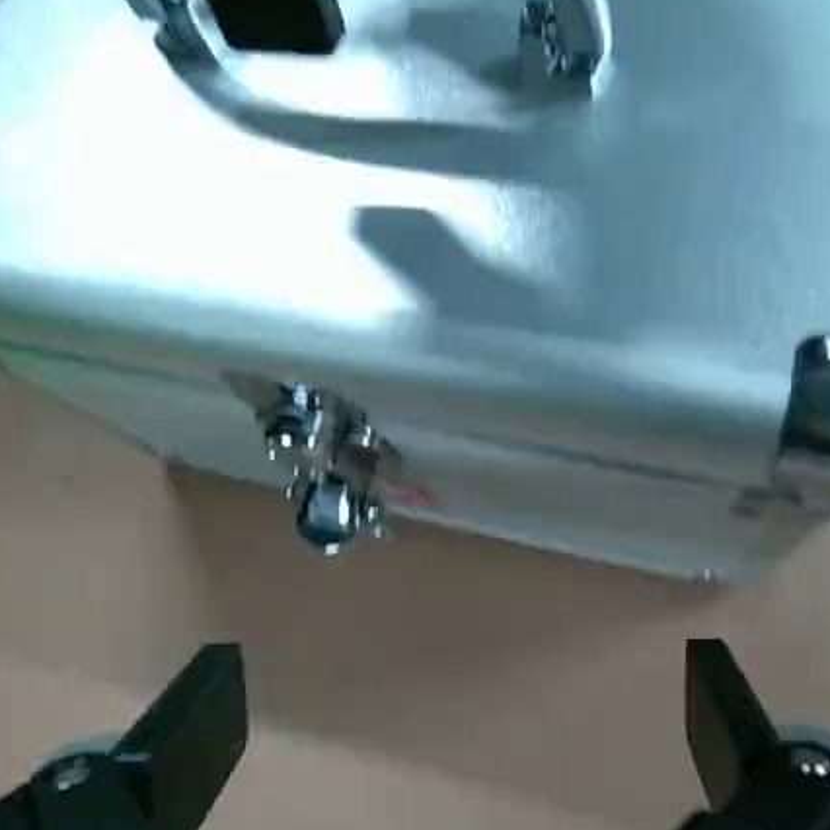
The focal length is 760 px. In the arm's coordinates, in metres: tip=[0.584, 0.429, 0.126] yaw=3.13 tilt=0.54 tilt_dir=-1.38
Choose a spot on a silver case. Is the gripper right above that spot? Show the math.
Silver case: at (182, 150)
Going straight down, the gripper lands at: (532, 677)
Gap right in the image ≈ -0.062 m
Gap up in the image ≈ 0.105 m
Image right, in the arm's axes = (cos(yaw), sin(yaw)) = (cos(3.13), sin(3.13)) = (-1.000, 0.012)
Image up, in the arm's axes = (-sin(yaw), cos(yaw)) = (-0.012, -1.000)
Move = gap right × image right + gap up × image up = -0.062 × (-1.000, 0.012) + 0.105 × (-0.012, -1.000) = (0.061, -0.106) m
Goal = tip + move = (0.584, 0.429) + (0.061, -0.106) = (0.645, 0.323) m
Length of the move = √(0.061² + (-0.106)²) = 0.122 m
Lined up (within 0.02 m)? 0.122 ≥ 0.02, so no
